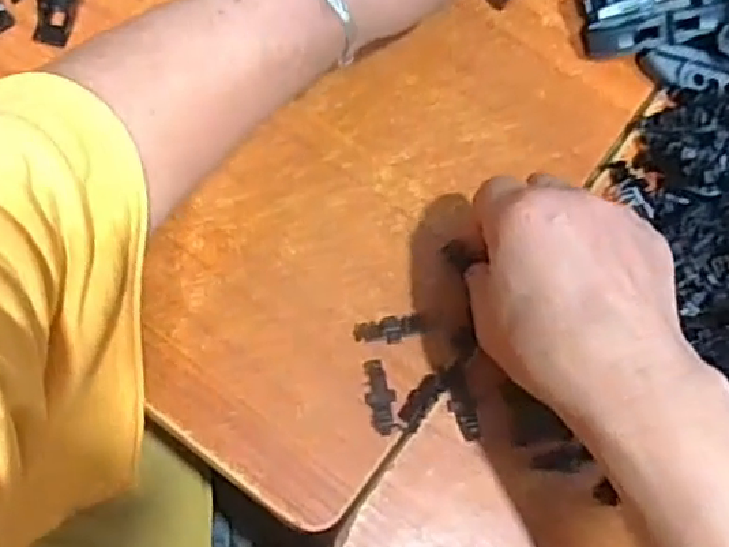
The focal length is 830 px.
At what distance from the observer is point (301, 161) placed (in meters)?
0.434

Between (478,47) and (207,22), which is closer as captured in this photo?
(207,22)

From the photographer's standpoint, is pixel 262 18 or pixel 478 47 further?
pixel 478 47

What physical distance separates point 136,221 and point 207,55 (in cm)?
7.4

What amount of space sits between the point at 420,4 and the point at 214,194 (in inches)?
5.34

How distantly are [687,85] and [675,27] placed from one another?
0.030 metres

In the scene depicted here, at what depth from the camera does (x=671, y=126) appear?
0.449 m

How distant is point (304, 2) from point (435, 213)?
0.429 ft

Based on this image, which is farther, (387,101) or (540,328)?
(387,101)

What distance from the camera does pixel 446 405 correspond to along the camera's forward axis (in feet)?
1.307

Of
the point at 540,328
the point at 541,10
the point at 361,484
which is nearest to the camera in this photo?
the point at 540,328

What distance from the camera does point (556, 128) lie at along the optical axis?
18.08 inches

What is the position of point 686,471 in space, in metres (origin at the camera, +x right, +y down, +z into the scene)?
(0.109, 0.068, 0.291)

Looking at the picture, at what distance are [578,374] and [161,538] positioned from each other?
0.973 feet

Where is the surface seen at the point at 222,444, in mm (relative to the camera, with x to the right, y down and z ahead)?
(-68, 81, 382)

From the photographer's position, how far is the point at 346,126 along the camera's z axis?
1.463 feet

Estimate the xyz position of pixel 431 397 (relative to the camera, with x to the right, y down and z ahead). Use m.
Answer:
(0.031, 0.060, 0.399)

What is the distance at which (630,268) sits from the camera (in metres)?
0.335

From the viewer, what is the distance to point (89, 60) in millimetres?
306

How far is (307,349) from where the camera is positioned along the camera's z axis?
403mm

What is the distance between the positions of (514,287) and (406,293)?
0.310 feet

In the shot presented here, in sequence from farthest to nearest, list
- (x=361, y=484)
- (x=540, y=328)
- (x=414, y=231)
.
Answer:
(x=414, y=231) > (x=361, y=484) > (x=540, y=328)

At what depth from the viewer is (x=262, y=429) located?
0.387 meters
